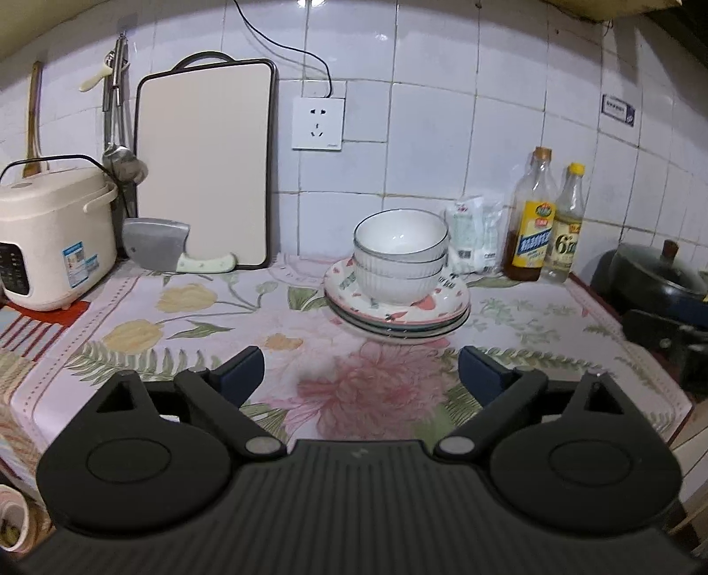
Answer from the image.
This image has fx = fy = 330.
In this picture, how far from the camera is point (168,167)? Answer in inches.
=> 19.7
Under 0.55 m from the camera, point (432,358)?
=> yes
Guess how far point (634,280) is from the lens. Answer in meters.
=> 0.462
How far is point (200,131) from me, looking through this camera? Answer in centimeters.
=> 48.5
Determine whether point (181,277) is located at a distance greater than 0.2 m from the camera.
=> yes
